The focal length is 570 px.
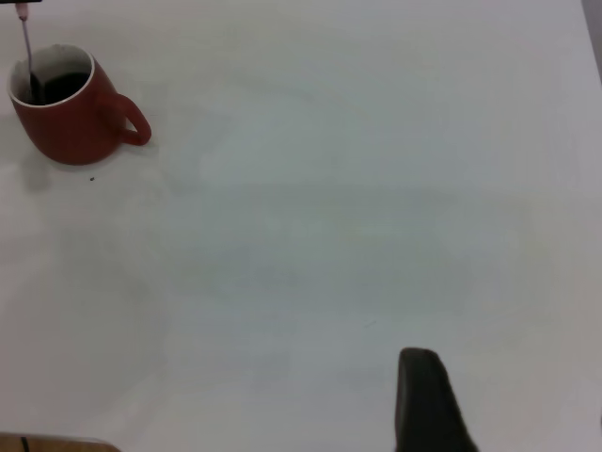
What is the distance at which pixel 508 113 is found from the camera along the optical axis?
60.7 centimetres

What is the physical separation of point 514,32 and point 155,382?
0.545m

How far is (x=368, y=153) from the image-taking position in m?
0.584

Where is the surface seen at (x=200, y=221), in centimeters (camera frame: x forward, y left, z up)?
(54.6, 9.1, 0.9)

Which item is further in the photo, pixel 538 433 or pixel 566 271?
pixel 566 271

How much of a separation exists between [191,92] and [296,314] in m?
0.282

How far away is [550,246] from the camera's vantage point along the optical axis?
0.529 m

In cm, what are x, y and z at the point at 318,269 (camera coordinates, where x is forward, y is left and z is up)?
(52.0, -2.1, -3.5)

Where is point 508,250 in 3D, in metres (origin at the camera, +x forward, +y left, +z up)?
(0.528, -0.195, -0.018)

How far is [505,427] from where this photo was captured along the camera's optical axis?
45.1cm

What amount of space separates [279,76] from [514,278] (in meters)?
0.326

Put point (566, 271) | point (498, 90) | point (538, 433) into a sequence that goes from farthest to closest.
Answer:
point (498, 90) > point (566, 271) > point (538, 433)

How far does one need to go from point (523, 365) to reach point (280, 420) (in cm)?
20.4

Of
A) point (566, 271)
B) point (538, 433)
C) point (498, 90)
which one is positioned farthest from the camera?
point (498, 90)

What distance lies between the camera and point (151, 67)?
2.116ft

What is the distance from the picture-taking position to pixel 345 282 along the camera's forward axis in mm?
513

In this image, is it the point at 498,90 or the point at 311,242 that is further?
the point at 498,90

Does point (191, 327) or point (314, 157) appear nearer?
point (191, 327)

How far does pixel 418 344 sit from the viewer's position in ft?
1.591

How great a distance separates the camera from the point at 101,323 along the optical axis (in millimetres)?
497

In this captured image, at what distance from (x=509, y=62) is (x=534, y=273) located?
260mm

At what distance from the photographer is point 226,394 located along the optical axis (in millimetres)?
466

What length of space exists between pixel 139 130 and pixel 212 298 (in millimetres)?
185
